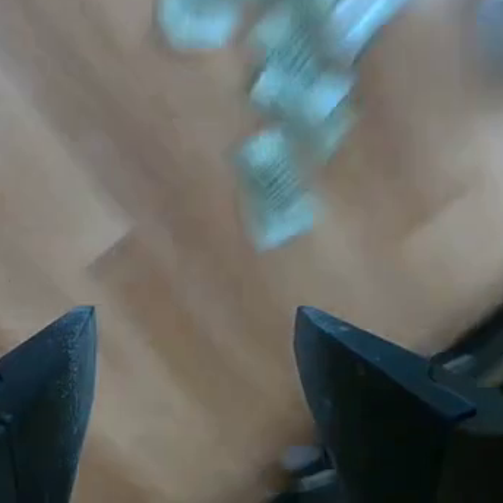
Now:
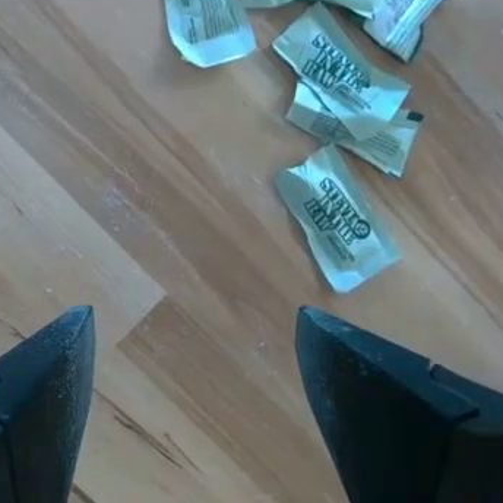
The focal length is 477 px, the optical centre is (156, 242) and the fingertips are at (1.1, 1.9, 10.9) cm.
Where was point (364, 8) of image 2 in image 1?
[324, 14]
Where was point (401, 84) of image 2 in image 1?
[342, 84]
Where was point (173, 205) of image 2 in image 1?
[145, 156]
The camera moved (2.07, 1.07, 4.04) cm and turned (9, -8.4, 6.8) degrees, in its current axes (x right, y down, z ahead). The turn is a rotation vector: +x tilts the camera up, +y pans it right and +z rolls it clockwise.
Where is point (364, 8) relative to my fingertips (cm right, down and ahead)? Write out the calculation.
In image 1: (324, 14)
Lens distortion: small
Corrected for the turn = (324, 14) rotated by (-9, 8.4, -6.8) degrees = (369, 68)
Shift in y = 68 - 8 = 60 px
Pixels from centre = 68 - 242 = -174 px
Depth = (focal length * move down - pixels from centre * move ahead) / shift = (477 * 1.07 - (-174) * 4.04) / 60 = (510.39 - (-702.96)) / 60 = 1213.35 / 60 = 20.2 cm
Right of the camera = (x - centre x) * depth / focal length = (364 - 156) * 20.2 / 477 = 8.8 cm
Down from the camera = (y - centre y) * depth / focal length = (8 - 242) * 20.2 / 477 = -9.9 cm
From the fingertips = (right, down, depth) - fingertips = (8.8, -9.9, 20.2) - (1.1, 1.9, 10.9) = (7.7, -11.8, 9.3) cm
Between the fingers? no
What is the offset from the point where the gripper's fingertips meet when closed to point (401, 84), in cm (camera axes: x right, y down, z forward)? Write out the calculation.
In image 1: (342, 84)
Lens distortion: small
Corrected for the turn = (342, 84) rotated by (-9, 8.4, -6.8) degrees = (401, 131)
Shift in y = 131 - 84 = 47 px
Pixels from centre = 131 - 242 = -111 px
Depth = (focal length * move down - pixels from centre * move ahead) / shift = (477 * 1.07 - (-111) * 4.04) / 47 = (510.39 - (-448.44)) / 47 = 958.83 / 47 = 20.4 cm
Right of the camera = (x - centre x) * depth / focal length = (401 - 156) * 20.4 / 477 = 10.5 cm
Down from the camera = (y - centre y) * depth / focal length = (84 - 242) * 20.4 / 477 = -6.8 cm
From the fingertips = (right, down, depth) - fingertips = (10.5, -6.8, 20.4) - (1.1, 1.9, 10.9) = (9.4, -8.7, 9.5) cm
Between the fingers? no
